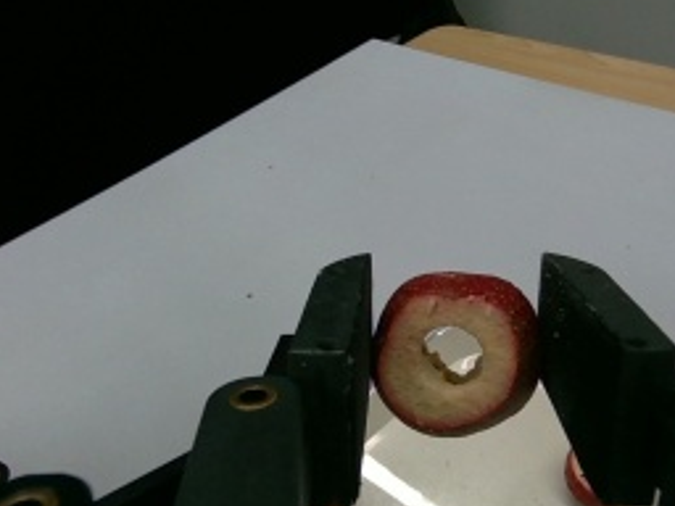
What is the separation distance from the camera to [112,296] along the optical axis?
1.256 feet

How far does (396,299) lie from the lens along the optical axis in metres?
0.085

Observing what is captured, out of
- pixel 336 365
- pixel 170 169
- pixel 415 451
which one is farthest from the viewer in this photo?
pixel 170 169

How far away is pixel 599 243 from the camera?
300mm

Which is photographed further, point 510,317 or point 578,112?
point 578,112

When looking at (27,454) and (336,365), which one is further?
(27,454)

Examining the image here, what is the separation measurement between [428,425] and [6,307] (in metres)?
0.395

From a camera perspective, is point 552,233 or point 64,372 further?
point 64,372

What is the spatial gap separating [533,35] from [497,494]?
1576 millimetres

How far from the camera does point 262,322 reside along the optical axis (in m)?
0.329

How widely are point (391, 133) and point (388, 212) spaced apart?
9.9 centimetres

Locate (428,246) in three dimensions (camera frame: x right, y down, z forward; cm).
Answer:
(5.5, -0.4, 33.8)

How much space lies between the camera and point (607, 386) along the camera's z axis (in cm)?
7.0

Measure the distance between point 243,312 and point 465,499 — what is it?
171mm

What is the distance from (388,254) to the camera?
34.2 cm

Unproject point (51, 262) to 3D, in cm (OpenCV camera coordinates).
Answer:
(-20.0, 0.7, 43.2)

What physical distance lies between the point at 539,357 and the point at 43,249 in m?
0.439

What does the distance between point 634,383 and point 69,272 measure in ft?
1.351

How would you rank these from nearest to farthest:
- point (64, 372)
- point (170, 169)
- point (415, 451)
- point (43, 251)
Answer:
1. point (415, 451)
2. point (64, 372)
3. point (43, 251)
4. point (170, 169)

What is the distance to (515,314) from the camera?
79mm

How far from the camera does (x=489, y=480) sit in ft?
0.721

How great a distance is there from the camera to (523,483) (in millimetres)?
215

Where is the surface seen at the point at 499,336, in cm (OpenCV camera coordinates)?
(2.3, 1.2, 7.8)
